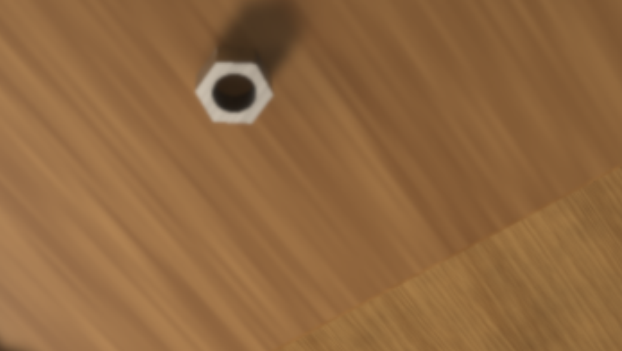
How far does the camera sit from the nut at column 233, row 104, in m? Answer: Approximately 0.187 metres.
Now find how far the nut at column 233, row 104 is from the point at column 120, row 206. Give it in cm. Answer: Approximately 2.7 centimetres.
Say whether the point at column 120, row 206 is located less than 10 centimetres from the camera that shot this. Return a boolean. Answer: False
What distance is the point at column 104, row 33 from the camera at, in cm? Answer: Approximately 18.3 centimetres.
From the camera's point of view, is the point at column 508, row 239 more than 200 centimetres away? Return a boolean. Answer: False
